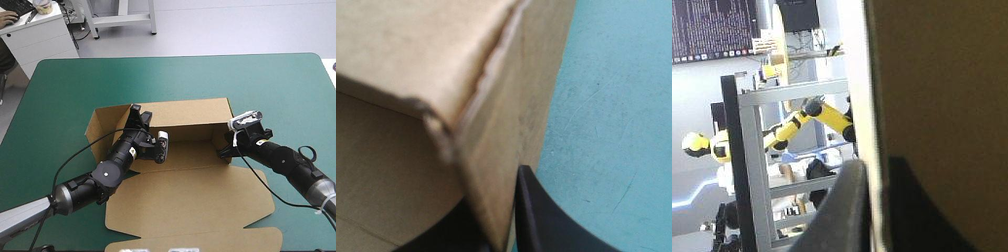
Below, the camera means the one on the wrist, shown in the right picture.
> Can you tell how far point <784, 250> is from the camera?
Around 2.20 m
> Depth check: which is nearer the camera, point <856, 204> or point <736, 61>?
Point <856, 204>
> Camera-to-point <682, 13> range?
Around 5.34 m
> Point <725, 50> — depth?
Around 5.50 m
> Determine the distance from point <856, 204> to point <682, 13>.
Around 5.67 m
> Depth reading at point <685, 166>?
Around 5.77 m
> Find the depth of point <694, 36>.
Around 5.42 m
